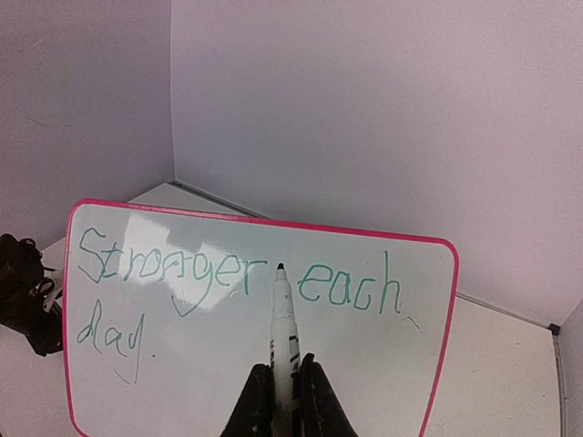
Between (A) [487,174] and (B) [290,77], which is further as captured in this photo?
(B) [290,77]

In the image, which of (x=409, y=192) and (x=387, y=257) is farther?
(x=409, y=192)

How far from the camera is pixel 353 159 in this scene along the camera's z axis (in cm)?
62.6

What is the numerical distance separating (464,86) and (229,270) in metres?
0.479

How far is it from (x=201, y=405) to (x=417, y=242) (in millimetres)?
271

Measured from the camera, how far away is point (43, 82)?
0.477 m

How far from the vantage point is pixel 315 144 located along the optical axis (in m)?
0.655

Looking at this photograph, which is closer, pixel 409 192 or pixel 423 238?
pixel 423 238

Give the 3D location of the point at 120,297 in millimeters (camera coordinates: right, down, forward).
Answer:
(-164, 78, 278)

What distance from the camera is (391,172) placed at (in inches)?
23.40

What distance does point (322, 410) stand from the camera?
64 millimetres

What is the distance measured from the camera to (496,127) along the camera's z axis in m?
0.446

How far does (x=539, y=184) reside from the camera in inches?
17.23

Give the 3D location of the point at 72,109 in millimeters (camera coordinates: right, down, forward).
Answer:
(-480, -247, 569)

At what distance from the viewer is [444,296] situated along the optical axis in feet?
0.928

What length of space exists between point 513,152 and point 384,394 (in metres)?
0.455

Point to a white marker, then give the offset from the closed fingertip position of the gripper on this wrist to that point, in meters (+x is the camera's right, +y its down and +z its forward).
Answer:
(284, 319), offset (-0.002, -0.017, 0.010)

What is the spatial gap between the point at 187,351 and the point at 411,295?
0.735ft
